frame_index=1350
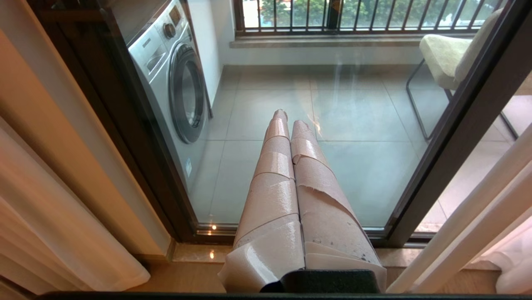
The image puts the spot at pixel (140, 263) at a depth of 44.8 inches.
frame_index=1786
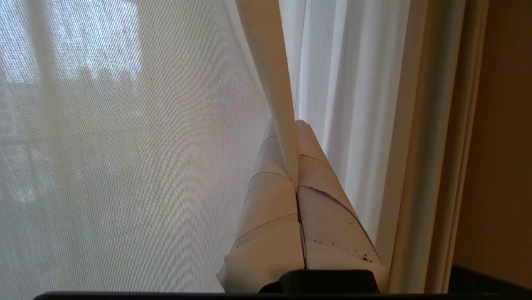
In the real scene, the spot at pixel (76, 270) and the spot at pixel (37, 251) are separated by 2.8 inches, point to point.
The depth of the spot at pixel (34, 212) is 17.2 inches.
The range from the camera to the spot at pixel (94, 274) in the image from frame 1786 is 19.5 inches.
